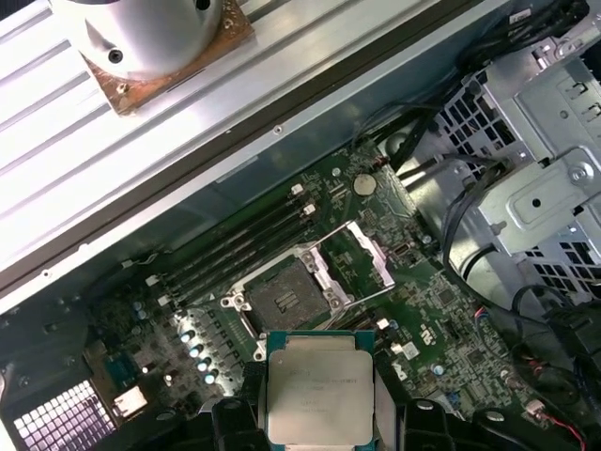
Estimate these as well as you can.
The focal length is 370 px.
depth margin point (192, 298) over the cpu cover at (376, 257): 48 millimeters
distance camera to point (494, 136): 284 millimeters
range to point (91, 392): 288 millimeters
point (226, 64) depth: 367 millimeters
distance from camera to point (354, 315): 329 millimeters
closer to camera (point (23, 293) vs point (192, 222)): Point (23, 293)
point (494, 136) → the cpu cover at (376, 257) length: 130 millimeters
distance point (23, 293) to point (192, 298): 154 millimeters
